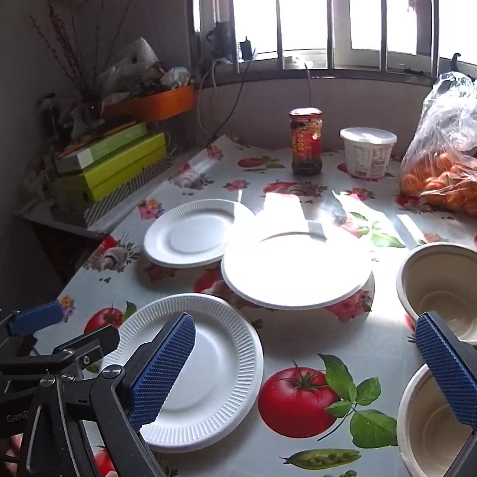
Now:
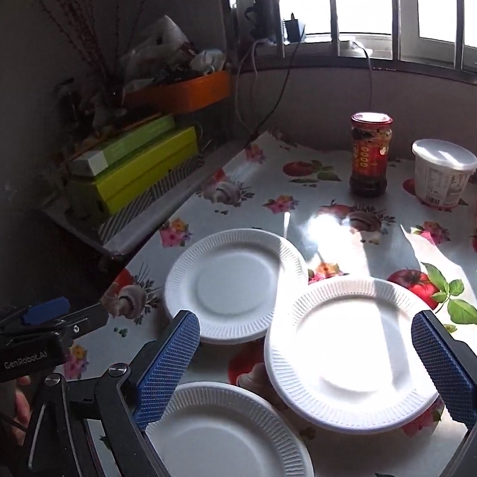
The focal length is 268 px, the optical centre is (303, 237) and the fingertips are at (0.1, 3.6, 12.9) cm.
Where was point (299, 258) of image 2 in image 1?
[250, 214]
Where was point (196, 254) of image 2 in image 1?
[168, 218]
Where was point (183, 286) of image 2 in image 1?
[158, 239]
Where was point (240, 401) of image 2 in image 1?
[203, 303]
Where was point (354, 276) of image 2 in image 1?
[291, 220]
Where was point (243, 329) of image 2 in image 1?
[206, 256]
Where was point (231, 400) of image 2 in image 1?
[195, 304]
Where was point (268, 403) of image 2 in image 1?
[226, 302]
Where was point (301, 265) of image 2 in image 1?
[251, 218]
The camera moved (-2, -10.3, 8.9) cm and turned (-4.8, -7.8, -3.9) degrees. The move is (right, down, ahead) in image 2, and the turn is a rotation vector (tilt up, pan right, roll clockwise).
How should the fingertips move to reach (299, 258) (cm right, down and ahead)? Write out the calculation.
In image 1: (250, 214)
Lens distortion: small
Without the rotation = (250, 214) rotated by (4.8, 7.8, 3.9) degrees = (289, 189)
Disparity in y = 189 − 258 = -69 px
Pixels from centre = 189 − 237 = -48 px
Depth = (focal length × move down − pixels from centre × move ahead) / disparity = (268 × (-10.3) − (-48) × 8.9) / (-69) = (-2760.4 − (-427.2)) / (-69) = -2333.2 / (-69) = 33.8 cm
Right of the camera = (x − centre x) × depth / focal length = (299 − 303) × 33.8 / 268 = -0.5 cm
Down from the camera = (y − centre y) × depth / focal length = (258 − 237) × 33.8 / 268 = 2.6 cm
Offset = (right, down, depth) − fingertips = (-0.5, 2.6, 33.8) − (0.1, 3.6, 12.9) = (-0.6, -1.0, 20.9) cm
Would closing now pinch that exact spot? no
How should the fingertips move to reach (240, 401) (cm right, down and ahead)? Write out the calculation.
In image 1: (203, 303)
Lens distortion: too large to triangulate
Depth ≈ 19.8 cm
Right of the camera ≈ -5.5 cm
Down from the camera ≈ 14.3 cm
Offset = (right, down, depth) − fingertips = (-5.5, 14.3, 19.8) − (0.1, 3.6, 12.9) = (-5.6, 10.7, 6.9) cm
Would closing now pinch that exact spot? no
